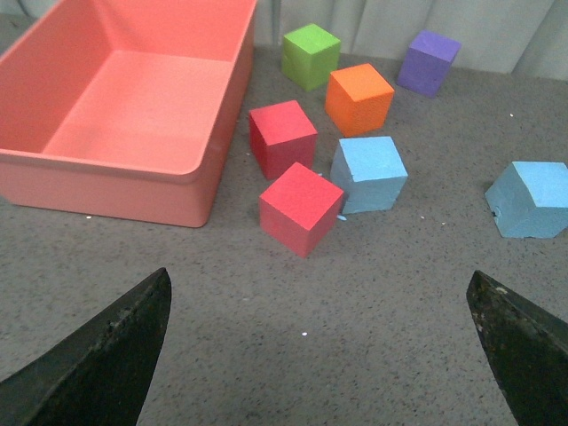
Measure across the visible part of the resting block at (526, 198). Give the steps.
Physical span ≈ 8.1 cm
Endpoints: (526, 161), (526, 236)
Apparent span = 236 - 161 = 75 px
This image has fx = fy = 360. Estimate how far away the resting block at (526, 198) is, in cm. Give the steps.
Distance from the camera = focal length * physical span / apparent span = 360 * 8.1 / 75 = 38.9 cm
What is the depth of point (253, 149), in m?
0.44
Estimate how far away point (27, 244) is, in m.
0.36
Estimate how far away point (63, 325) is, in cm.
31.9
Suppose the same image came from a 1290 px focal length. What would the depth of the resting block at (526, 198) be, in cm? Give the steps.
Distance from the camera = focal length * physical span / apparent span = 1290 * 8.1 / 75 = 139.3 cm
